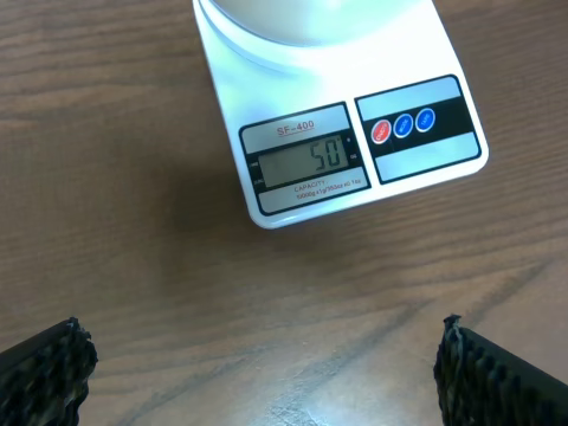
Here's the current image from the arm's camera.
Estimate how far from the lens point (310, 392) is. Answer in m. 0.22
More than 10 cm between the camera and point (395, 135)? Yes
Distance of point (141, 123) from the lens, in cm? 25
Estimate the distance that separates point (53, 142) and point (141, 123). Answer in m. 0.06
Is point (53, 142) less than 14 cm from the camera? No
